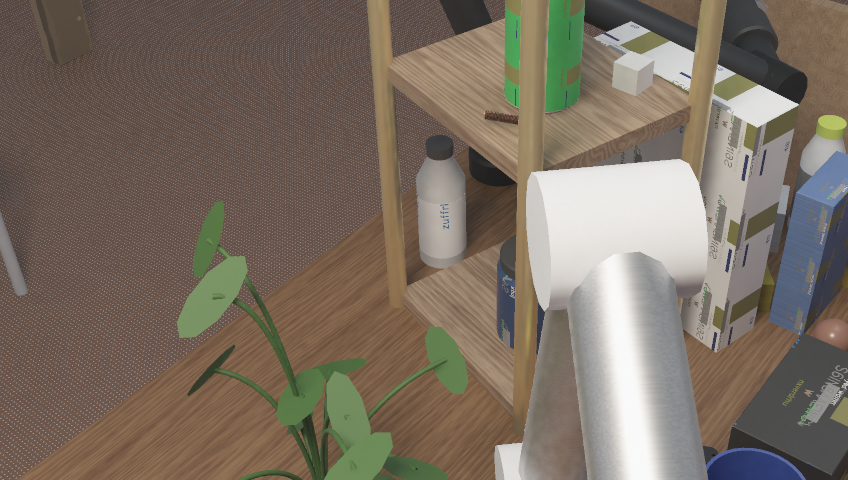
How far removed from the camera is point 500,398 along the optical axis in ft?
3.594

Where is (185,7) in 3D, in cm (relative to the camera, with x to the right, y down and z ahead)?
(-78.5, -76.5, 364.3)

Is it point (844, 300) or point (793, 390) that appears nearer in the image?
point (793, 390)

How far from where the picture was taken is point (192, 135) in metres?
3.043

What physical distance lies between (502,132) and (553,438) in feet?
1.119

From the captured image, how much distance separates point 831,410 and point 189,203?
2.053 metres

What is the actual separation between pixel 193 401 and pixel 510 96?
1.484 ft

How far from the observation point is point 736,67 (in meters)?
1.247

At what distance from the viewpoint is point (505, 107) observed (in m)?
0.968

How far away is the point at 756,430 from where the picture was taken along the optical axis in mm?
987

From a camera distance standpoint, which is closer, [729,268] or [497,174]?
[729,268]

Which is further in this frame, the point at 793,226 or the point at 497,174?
the point at 497,174

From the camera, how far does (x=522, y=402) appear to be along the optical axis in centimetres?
104.0

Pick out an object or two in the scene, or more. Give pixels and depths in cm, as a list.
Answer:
- box (814,248): 109.3 cm
- ball (833,333): 111.3 cm

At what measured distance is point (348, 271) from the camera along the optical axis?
1.271 m

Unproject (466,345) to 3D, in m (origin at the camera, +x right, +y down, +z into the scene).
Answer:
(0.044, 0.109, 1.145)

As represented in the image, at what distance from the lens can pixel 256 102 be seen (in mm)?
3165

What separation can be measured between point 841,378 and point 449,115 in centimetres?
44.3
